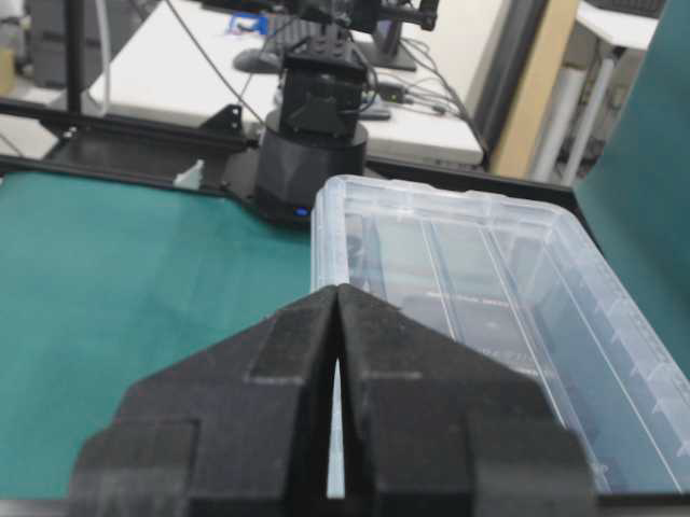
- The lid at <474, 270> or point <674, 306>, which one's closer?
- The lid at <474, 270>
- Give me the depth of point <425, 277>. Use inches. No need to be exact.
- 22 inches
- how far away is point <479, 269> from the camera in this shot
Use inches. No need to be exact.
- 22 inches
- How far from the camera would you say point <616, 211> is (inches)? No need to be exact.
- 34 inches
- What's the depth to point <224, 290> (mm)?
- 659 millimetres
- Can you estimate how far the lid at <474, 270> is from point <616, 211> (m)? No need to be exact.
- 0.39 metres
